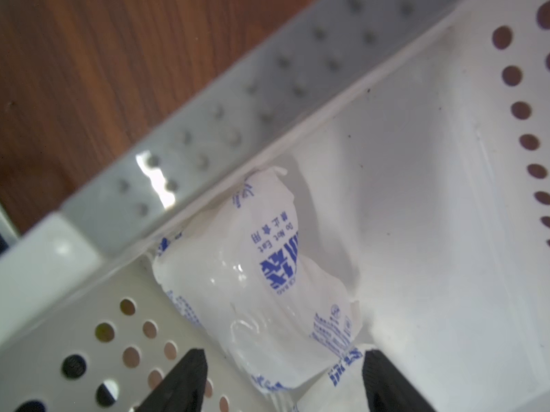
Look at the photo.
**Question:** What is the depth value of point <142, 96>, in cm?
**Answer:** about 11.2 centimeters

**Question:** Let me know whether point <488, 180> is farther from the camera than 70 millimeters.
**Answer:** yes

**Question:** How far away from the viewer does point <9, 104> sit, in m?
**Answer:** about 0.110 meters

